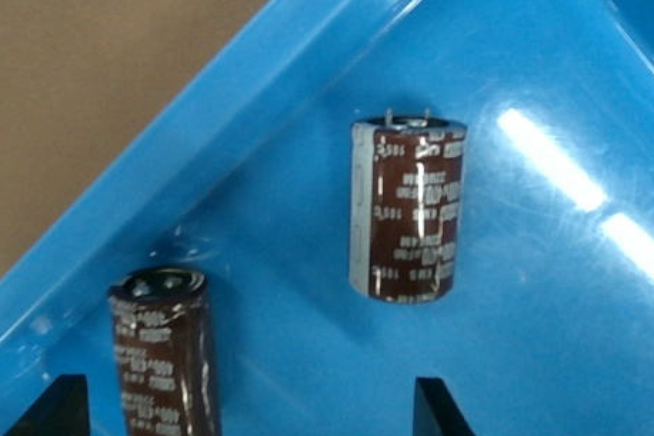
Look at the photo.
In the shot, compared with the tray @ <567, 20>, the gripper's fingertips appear lower.
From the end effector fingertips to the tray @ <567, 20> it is 140 mm.
